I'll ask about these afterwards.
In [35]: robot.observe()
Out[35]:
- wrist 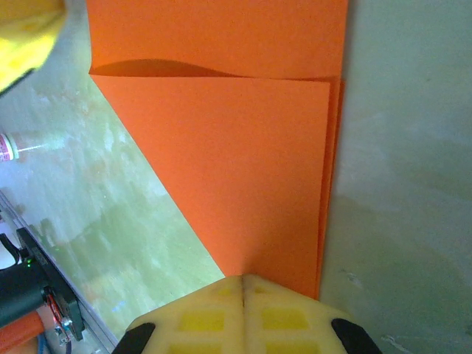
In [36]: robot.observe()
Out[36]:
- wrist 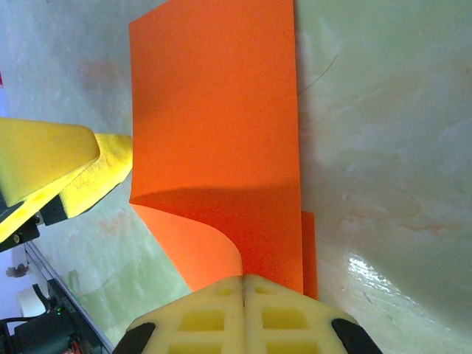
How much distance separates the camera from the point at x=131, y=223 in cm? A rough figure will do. Looks like 23 cm.
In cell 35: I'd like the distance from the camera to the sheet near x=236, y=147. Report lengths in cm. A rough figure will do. It's 8 cm away.
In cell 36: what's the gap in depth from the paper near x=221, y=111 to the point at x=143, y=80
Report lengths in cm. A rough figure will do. The point at x=143, y=80 is 3 cm farther back.
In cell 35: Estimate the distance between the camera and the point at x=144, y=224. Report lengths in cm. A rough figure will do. I'd estimate 13 cm.
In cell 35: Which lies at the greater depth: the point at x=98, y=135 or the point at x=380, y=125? It would be the point at x=98, y=135.
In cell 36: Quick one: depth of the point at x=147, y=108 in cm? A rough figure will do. 16 cm.
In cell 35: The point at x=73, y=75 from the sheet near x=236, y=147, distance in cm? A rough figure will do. Looks like 11 cm.
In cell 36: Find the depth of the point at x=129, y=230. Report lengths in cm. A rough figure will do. Close to 23 cm.
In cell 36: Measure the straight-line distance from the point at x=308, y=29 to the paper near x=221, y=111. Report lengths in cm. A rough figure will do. About 5 cm.
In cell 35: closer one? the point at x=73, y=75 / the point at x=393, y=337 It's the point at x=393, y=337.
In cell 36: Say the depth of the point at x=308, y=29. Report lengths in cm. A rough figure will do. It's about 10 cm away.
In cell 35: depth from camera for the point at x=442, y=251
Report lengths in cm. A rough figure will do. Somewhere near 5 cm.
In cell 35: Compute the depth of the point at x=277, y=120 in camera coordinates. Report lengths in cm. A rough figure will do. Looks like 7 cm.
